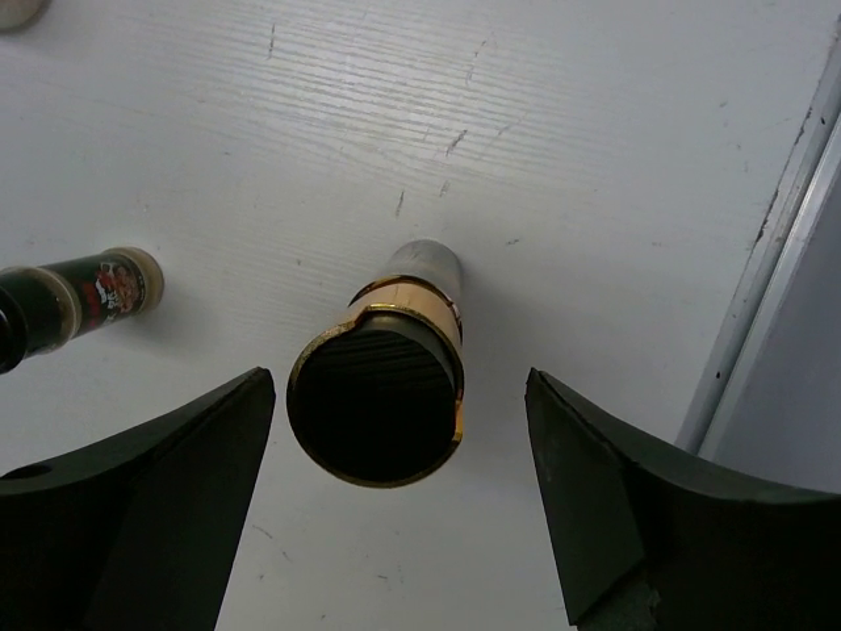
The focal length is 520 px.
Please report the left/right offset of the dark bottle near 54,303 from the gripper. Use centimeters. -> 15.1 left
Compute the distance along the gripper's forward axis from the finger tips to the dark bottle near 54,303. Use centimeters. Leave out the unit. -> 6.2
